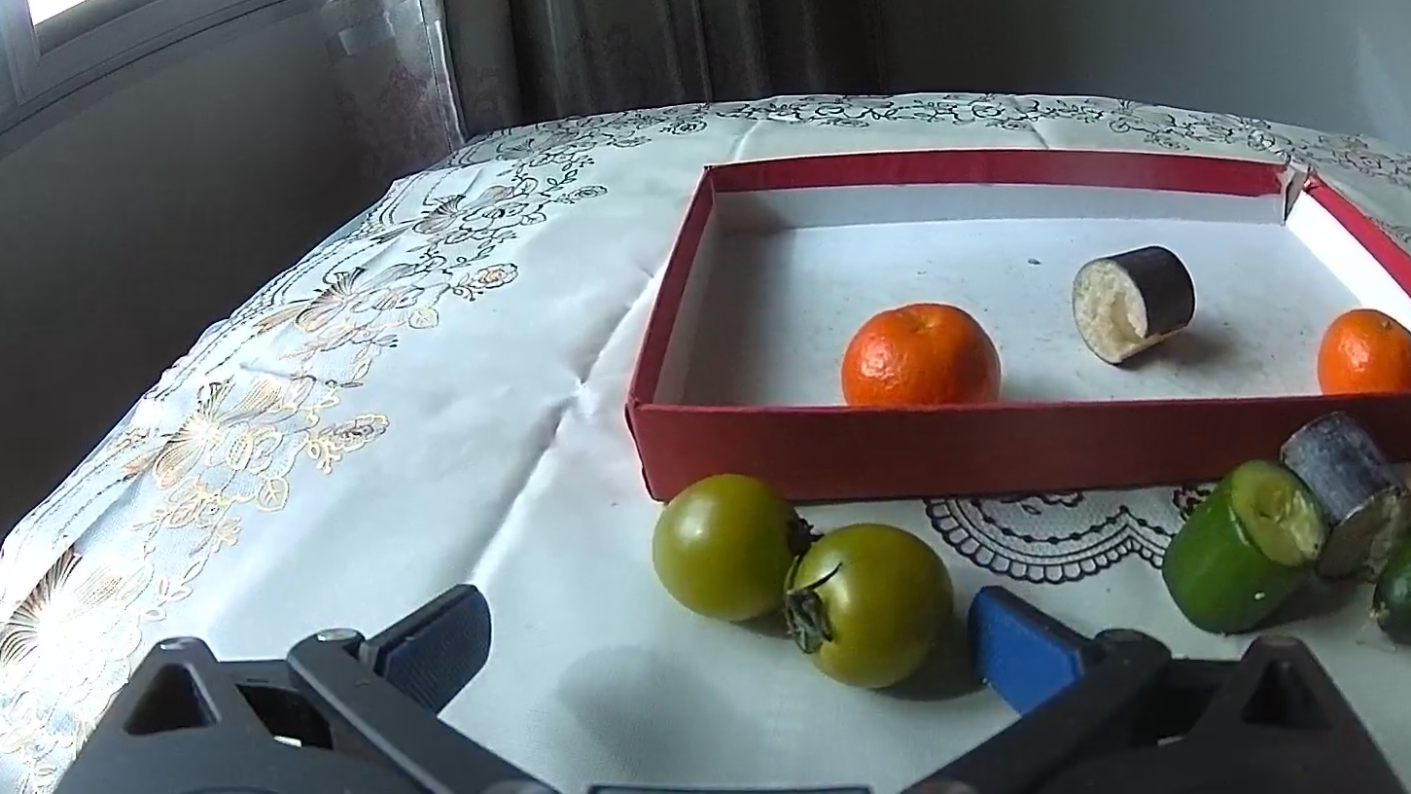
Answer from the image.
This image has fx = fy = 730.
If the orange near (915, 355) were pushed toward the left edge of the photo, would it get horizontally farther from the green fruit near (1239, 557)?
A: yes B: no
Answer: A: yes
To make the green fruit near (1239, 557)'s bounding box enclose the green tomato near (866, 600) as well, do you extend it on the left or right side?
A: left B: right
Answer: A: left
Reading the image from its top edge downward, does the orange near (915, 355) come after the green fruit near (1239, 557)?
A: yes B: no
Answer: B: no
